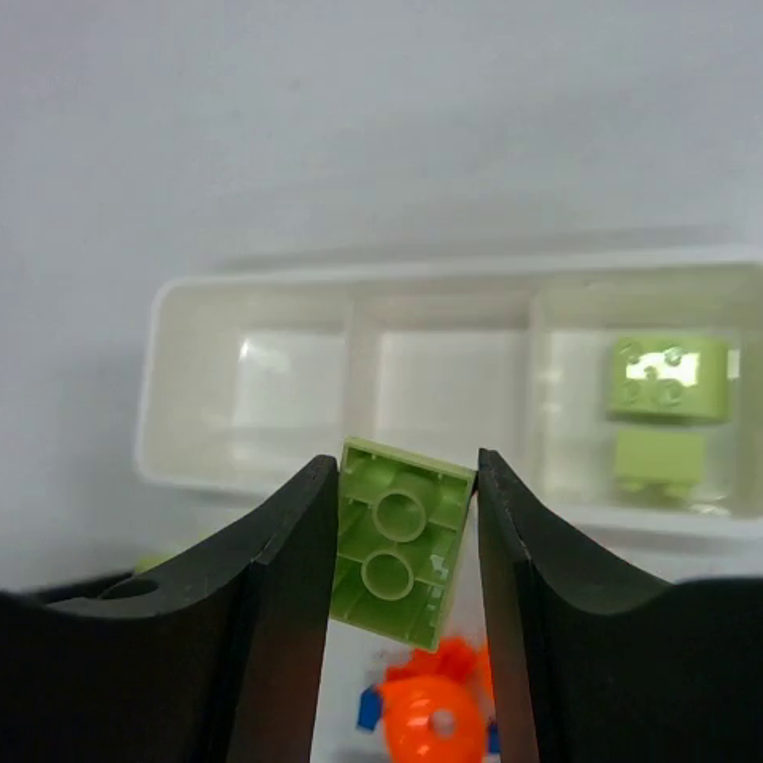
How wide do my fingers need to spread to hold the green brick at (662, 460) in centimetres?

2.2 centimetres.

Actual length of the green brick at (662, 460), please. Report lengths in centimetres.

3.1 centimetres.

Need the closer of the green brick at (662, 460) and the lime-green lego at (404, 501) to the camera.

The lime-green lego.

